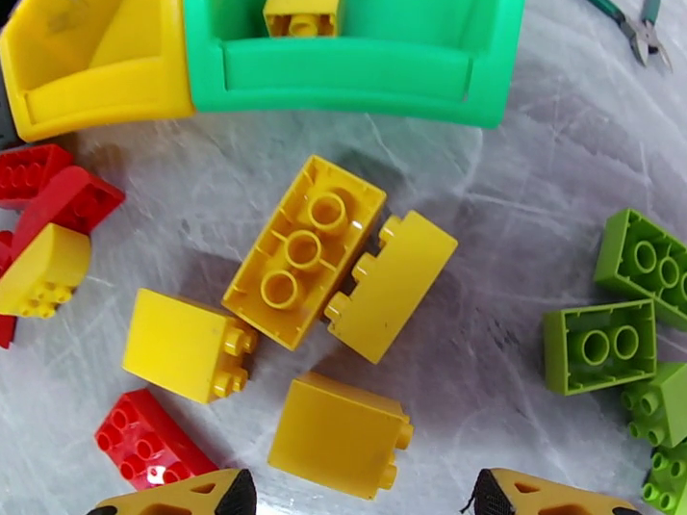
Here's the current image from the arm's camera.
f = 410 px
Question: Before grasping, the arm should get the yellow bin near 89,59 into the image centre. Should the camera yaw left or right?
(A) right
(B) left
Answer: B

Question: Is nudging the yellow brick near 186,347 to the left in the camera frame the way to close the gap between it and the gripper?
(A) yes
(B) no
Answer: B

Question: Looking at this photo directly, which side of the picture is the yellow bin near 89,59 on, right or left?
(A) right
(B) left
Answer: B

Question: Pulling a blind down over this picture from the top, which disappears first: the yellow brick near 186,347 or the yellow lego near 338,435?
(A) the yellow lego
(B) the yellow brick
Answer: B

Question: Wiping the photo from its left edge toward its right edge, which gets reached sooner, the yellow brick near 186,347 or the yellow lego near 338,435?
(A) the yellow brick
(B) the yellow lego
Answer: A

